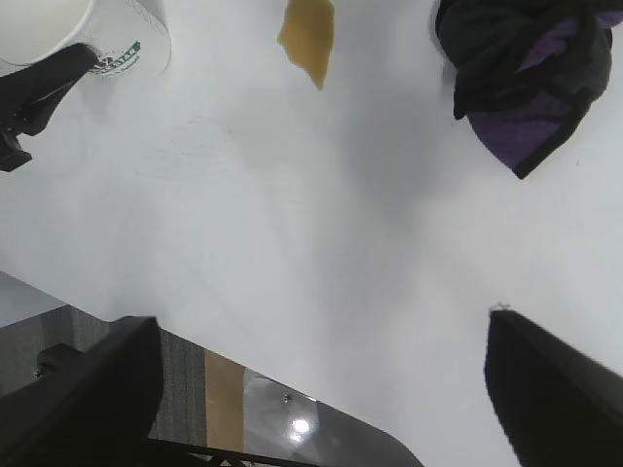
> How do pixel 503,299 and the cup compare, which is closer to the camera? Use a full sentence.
Out of pixel 503,299 and the cup, closest to the camera is pixel 503,299.
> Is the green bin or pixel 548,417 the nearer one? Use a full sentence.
I'd need a view that shows the green bin, and this one doesn't.
